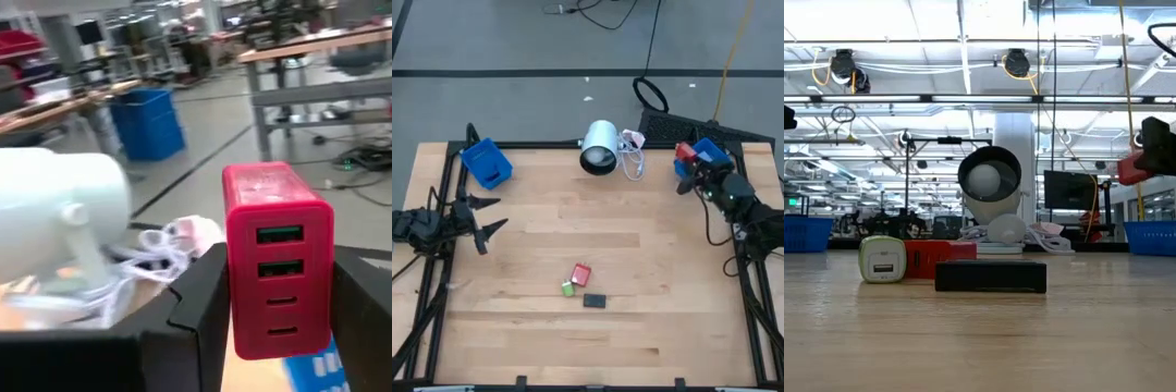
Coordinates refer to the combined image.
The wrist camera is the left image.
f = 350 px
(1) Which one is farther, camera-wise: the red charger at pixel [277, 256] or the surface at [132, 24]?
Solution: The surface at [132, 24] lies farther out.
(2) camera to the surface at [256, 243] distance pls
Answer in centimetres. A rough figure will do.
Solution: Roughly 9 centimetres from the viewpoint.
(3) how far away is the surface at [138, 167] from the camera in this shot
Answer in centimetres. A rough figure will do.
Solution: 342 centimetres or so.
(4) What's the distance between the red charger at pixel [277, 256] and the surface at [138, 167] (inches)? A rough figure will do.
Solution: Best guess: 133 inches.
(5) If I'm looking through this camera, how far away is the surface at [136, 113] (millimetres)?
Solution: Close to 3260 millimetres.
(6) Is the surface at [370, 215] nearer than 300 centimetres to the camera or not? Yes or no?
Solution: yes
